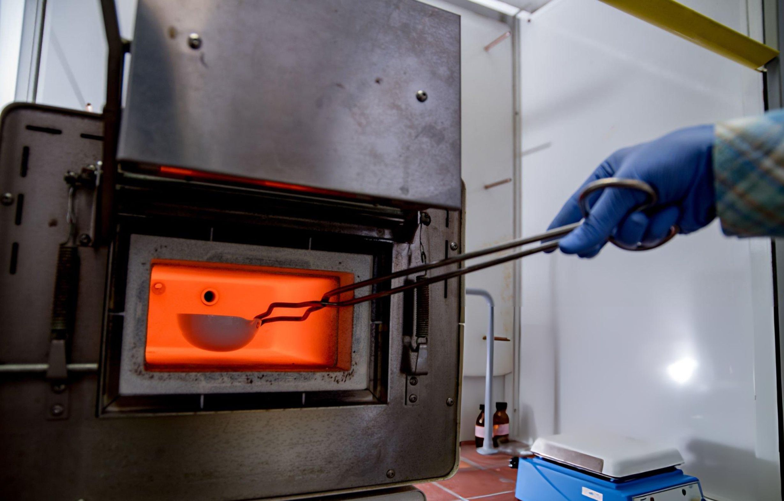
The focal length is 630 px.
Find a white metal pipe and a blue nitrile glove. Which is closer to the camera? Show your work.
White metal pipe: pixel (488, 372), depth ≈ 117.4 cm
Blue nitrile glove: pixel (669, 181), depth ≈ 47.0 cm
Compare the depths: 47.0 < 117.4
Closer: blue nitrile glove
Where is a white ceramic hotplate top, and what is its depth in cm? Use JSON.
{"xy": [606, 454], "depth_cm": 87.3}
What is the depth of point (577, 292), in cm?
119.9
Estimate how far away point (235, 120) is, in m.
0.46
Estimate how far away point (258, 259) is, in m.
0.59
